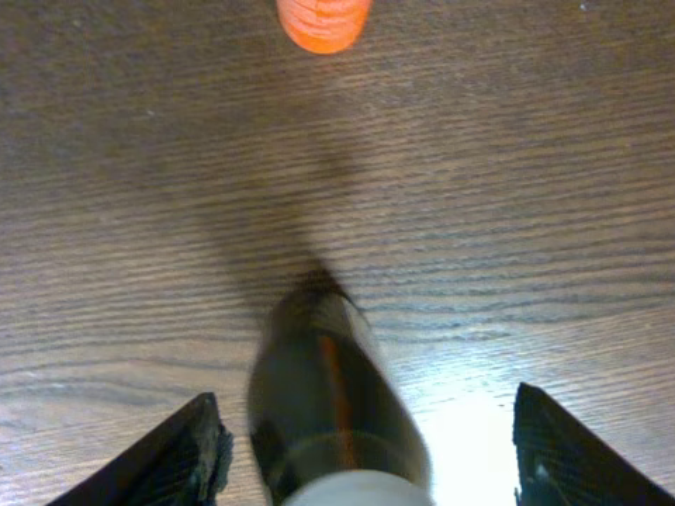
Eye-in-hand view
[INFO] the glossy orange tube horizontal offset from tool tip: Left by 7 mm.
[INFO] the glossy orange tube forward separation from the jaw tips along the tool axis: 63 mm.
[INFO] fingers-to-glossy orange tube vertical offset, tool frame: Up by 76 mm.
